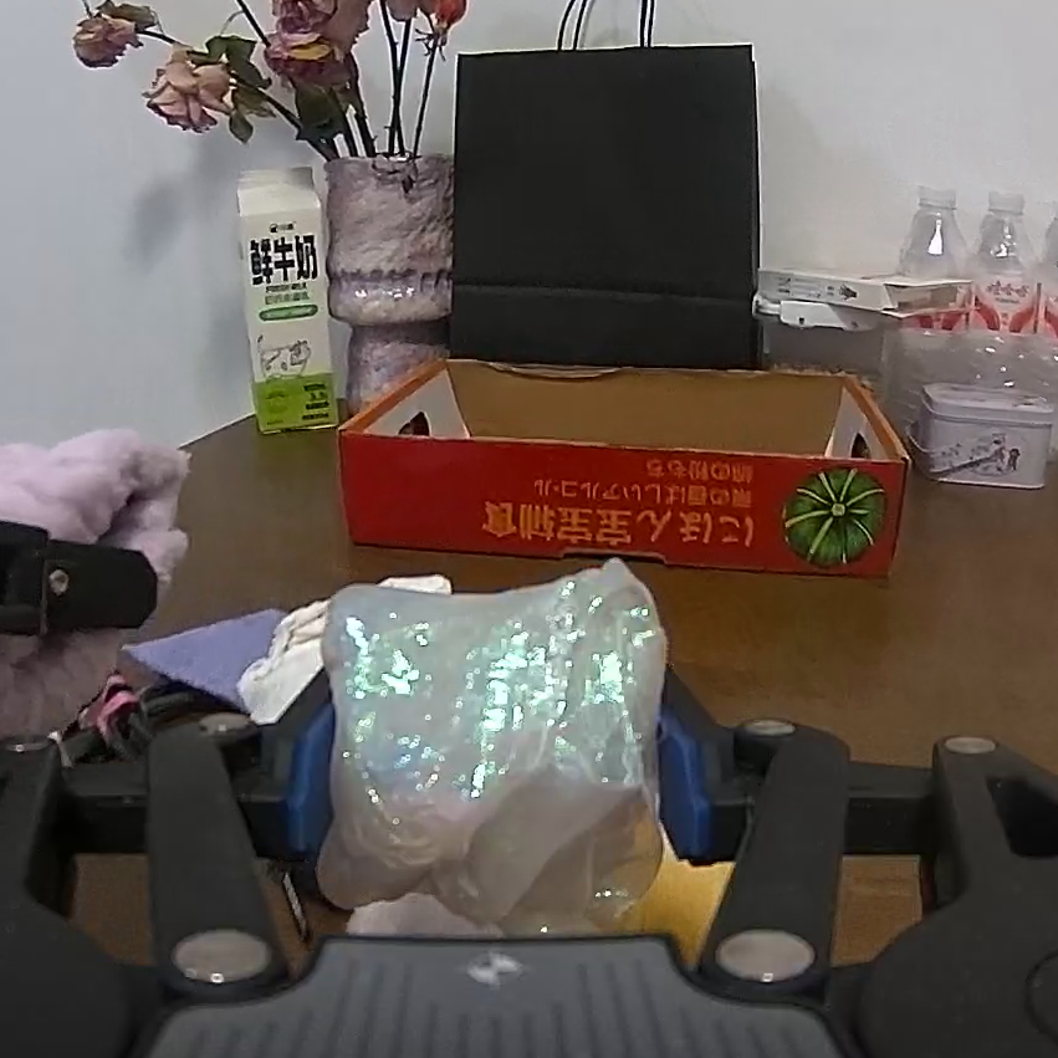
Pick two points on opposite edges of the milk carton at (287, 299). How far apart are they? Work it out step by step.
True span ≈ 7.0 cm
Edge pixels: (245, 303), (324, 296)
Span in the image = sqrt((324 - 245)^2 + (303 - 296)^2) = 79 px
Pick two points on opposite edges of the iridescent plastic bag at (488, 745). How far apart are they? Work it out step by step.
True span ≈ 3.9 cm
Edge pixels: (337, 742), (654, 749)
Span in the image = sqrt((654 - 337)^2 + (749 - 742)^2) = 317 px
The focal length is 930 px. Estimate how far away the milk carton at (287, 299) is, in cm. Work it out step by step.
Distance = focal length * true span / span in the image = 930 * 7.0 / 79 = 82.4 cm
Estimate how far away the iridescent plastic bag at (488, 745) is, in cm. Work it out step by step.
Distance = focal length * true span / span in the image = 930 * 3.9 / 317 = 11.4 cm
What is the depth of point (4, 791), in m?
0.076
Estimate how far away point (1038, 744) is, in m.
0.329
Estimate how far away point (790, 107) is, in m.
0.736
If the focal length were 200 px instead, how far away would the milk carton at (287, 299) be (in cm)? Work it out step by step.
Distance = focal length * true span / span in the image = 200 * 7.0 / 79 = 17.7 cm
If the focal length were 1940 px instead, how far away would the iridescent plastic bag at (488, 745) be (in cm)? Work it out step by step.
Distance = focal length * true span / span in the image = 1940 * 3.9 / 317 = 23.9 cm
